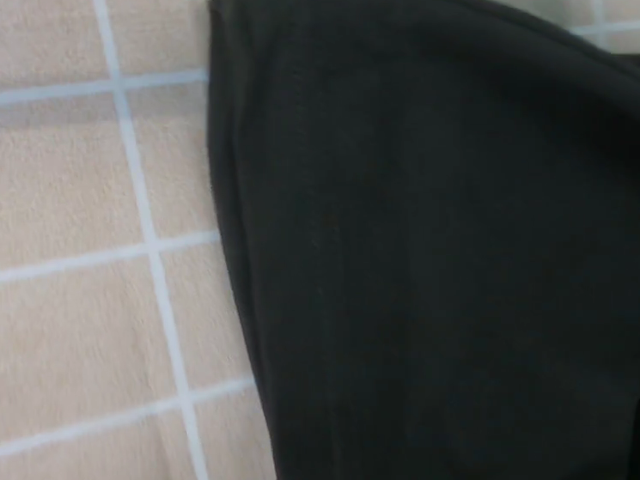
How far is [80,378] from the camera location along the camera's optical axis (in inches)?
7.40

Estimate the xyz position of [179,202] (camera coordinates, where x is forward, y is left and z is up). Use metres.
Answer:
(0.194, 0.034, 0.009)

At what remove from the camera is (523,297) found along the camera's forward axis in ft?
0.72

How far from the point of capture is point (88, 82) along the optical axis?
0.615 ft

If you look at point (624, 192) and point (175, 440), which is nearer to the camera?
point (175, 440)

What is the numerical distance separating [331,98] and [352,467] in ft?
0.32

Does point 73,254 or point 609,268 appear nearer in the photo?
point 73,254

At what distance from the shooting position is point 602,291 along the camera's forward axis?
0.756 feet

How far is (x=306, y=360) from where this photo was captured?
7.86 inches

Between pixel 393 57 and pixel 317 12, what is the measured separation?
23 mm

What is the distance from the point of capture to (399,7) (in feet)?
0.67

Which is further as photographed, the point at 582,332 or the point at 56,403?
the point at 582,332

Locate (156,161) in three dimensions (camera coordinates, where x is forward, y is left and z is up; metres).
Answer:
(0.193, 0.039, 0.019)

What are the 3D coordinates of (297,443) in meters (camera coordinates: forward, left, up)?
(0.200, 0.006, -0.052)

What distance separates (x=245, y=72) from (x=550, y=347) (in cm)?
11.7

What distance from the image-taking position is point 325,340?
0.20 m

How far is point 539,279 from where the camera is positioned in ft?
0.73

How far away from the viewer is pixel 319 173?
19.8 centimetres

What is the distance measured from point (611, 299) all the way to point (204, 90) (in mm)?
135

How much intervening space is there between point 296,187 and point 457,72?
57 mm

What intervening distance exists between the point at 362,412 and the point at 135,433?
0.06 meters
